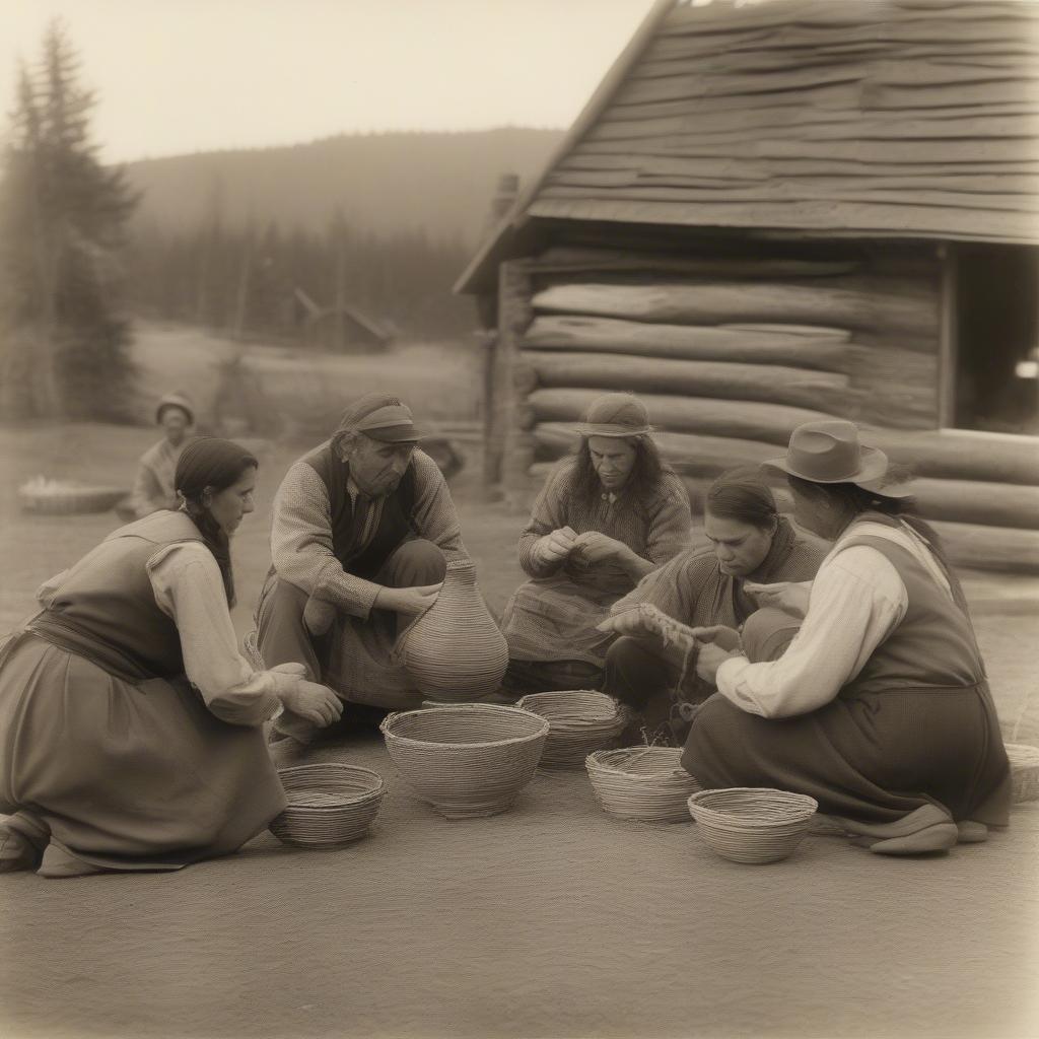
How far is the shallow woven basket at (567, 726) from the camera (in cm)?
482.4
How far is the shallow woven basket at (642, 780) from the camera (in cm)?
412.9
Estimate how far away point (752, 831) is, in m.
3.719
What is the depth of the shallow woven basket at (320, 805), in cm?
390.8
